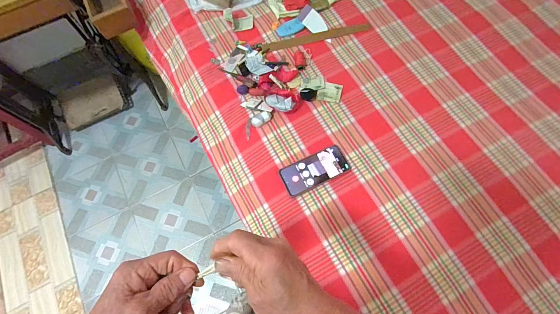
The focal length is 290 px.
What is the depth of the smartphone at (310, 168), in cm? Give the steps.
Edge pixels: (284, 184), (343, 155)
Physical size across the view ≈ 16.1 cm
Size in pixels = √((343 - 284)² + (184 - 155)²) = 66 px
Depth = focal length · physical size / size in pixels = 290 · 16.1 / 66 = 70.7 cm
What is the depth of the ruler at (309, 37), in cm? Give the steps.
Edge pixels: (261, 49), (371, 25)
Physical size across the view ≈ 33.4 cm
Size in pixels = √((371 - 261)² + (49 - 25)²) = 113 px
Depth = focal length · physical size / size in pixels = 290 · 33.4 / 113 = 85.7 cm
